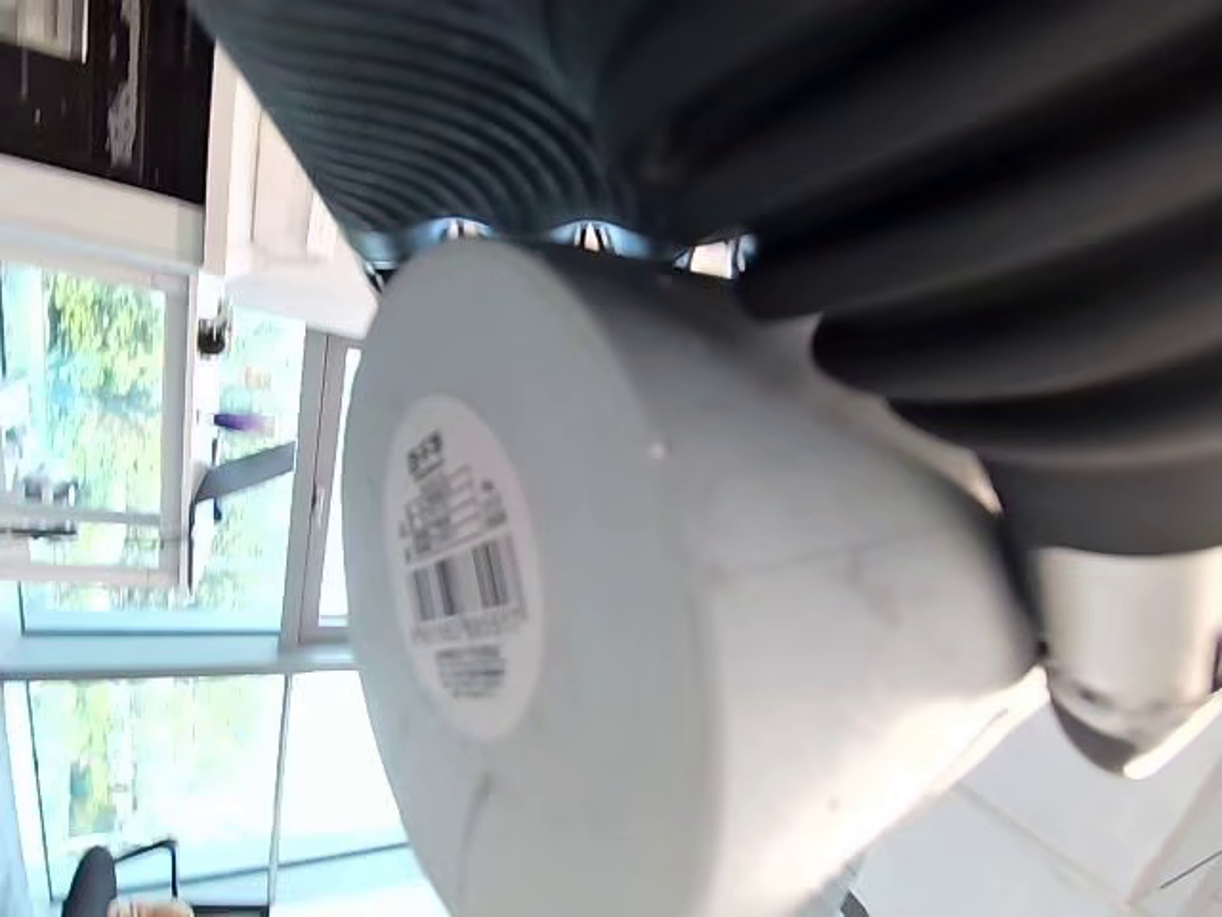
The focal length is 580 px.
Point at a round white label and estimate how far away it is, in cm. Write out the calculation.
Pixel: (461, 535)
Edges: (435, 397), (494, 735)
Span in pixels = sqrt((494 - 435)^2 + (735 - 397)^2) = 343 px
True span ≈ 4.3 cm
Distance from the camera = focal length * true span / span in pixels = 580 * 4.3 / 343 = 7.3 cm
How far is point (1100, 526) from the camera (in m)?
0.062
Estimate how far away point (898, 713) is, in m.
0.060
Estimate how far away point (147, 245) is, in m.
1.074
